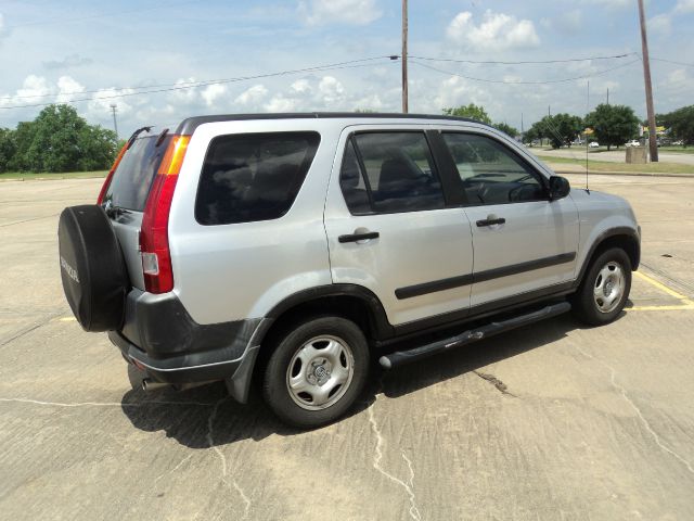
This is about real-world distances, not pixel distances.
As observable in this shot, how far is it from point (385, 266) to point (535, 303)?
161 cm

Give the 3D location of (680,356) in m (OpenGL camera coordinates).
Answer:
(2.52, -0.73, -4.28)

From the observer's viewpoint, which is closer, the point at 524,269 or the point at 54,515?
the point at 54,515

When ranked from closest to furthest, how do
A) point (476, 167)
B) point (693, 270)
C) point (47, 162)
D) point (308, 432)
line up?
point (308, 432) → point (476, 167) → point (693, 270) → point (47, 162)

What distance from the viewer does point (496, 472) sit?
2.89m

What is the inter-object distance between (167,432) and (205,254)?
131 cm

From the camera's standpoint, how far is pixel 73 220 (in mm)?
3092

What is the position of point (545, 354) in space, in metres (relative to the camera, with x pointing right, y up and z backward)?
(1.56, -0.74, -4.43)

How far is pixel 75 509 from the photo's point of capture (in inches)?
107

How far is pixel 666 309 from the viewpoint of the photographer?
542 cm

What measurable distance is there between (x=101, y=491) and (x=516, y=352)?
311 centimetres

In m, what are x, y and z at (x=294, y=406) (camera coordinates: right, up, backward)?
(-0.31, -0.85, -3.28)

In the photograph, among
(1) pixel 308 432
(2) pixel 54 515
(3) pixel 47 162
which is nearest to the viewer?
(2) pixel 54 515

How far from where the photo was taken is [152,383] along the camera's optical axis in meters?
3.20

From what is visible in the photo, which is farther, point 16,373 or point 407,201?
point 16,373

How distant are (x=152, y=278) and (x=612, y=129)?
81.4 meters

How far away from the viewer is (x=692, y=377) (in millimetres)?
3912

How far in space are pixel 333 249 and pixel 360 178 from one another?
503 millimetres

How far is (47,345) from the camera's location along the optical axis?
505cm

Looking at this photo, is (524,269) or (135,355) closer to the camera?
(135,355)

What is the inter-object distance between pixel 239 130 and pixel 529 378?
8.54 feet

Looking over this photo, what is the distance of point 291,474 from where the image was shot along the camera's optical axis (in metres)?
2.96

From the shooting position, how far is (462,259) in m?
3.78
